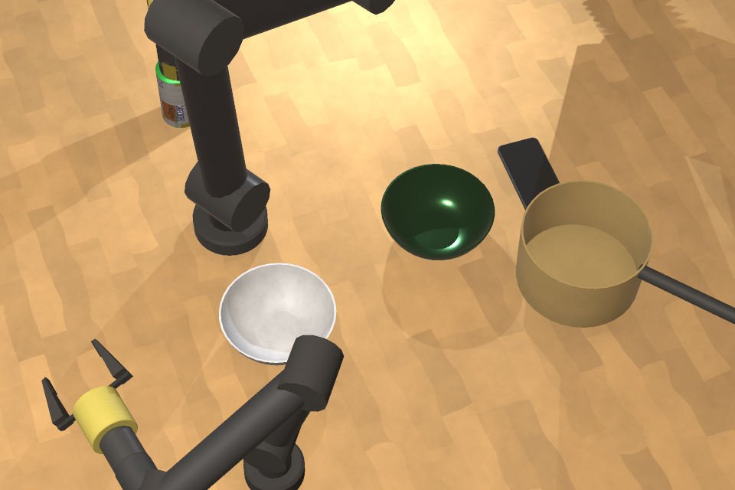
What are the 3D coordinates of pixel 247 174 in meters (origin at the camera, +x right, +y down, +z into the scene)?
(-0.183, -0.108, 2.300)

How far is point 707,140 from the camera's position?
2.520 meters

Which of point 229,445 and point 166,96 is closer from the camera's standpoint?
point 229,445

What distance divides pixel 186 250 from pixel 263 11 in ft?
1.623

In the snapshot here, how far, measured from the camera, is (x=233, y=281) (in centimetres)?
227.8

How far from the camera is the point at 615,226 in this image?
2.379 m

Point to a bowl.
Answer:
[275,311]

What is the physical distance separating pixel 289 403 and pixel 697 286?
0.794 metres

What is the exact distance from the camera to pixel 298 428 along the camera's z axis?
2.003m

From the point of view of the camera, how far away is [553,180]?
245.8 cm

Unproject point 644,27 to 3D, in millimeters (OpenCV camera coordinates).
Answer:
(490, -384, 2661)

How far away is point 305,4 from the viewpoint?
209.8 centimetres

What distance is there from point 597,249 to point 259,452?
0.678m

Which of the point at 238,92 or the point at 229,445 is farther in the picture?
the point at 238,92

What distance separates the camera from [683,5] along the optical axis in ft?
8.835

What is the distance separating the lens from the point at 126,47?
2619mm

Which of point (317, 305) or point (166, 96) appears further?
point (166, 96)

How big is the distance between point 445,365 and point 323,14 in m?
0.739
